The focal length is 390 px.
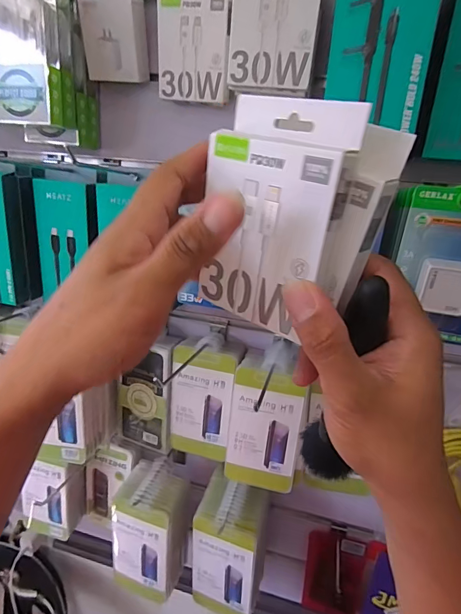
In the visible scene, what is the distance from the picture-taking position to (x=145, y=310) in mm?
181

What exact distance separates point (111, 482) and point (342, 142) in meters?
0.639

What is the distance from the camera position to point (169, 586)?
0.571 meters

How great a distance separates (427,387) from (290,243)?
0.333 ft

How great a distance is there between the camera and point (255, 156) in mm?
205

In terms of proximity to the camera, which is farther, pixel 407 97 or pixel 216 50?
pixel 216 50

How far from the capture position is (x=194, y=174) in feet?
0.742

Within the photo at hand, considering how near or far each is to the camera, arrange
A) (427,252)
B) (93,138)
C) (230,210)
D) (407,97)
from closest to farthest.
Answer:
(230,210), (407,97), (427,252), (93,138)

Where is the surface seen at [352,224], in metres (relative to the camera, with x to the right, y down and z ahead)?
(0.062, -0.042, 0.200)

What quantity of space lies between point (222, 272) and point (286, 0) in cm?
27.6

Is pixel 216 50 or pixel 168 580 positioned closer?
pixel 216 50

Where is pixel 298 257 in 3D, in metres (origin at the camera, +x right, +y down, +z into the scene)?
(0.035, -0.026, 0.205)

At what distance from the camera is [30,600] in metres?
0.809

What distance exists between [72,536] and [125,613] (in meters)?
0.386

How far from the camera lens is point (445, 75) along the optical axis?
1.128 ft

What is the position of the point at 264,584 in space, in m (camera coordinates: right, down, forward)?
(0.058, 0.472, 0.668)

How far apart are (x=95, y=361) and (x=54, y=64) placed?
40.8cm

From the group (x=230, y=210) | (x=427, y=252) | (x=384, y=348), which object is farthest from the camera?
(x=427, y=252)

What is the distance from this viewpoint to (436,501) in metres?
0.216

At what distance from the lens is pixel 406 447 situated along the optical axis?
0.195m

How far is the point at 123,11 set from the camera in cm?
42.7

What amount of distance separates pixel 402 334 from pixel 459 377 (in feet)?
1.225

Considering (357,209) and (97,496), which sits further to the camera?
(97,496)
